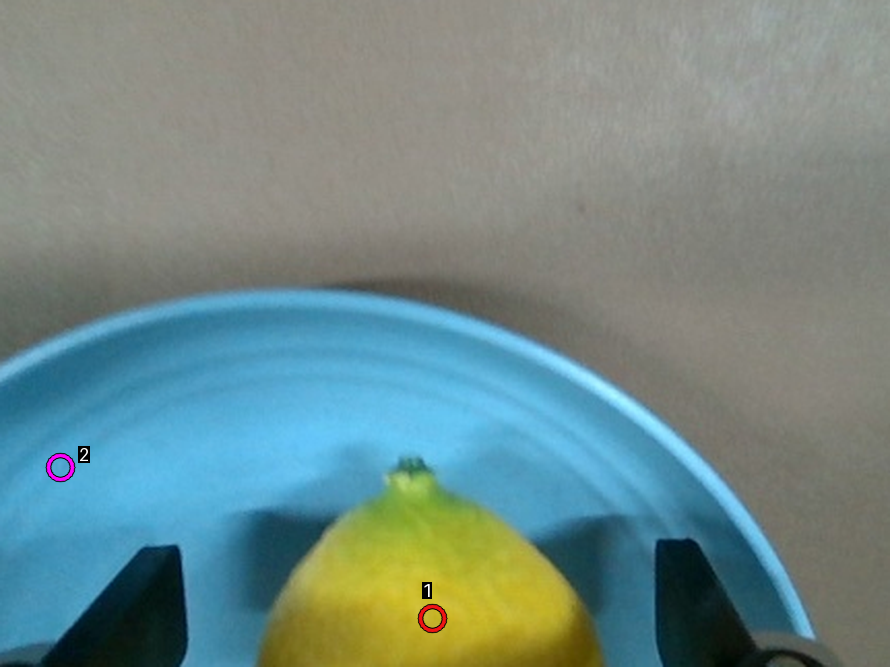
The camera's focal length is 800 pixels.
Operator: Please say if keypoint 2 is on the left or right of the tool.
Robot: left
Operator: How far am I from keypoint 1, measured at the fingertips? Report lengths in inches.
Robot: 1.9
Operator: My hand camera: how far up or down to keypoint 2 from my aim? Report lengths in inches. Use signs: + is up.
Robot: 0.8
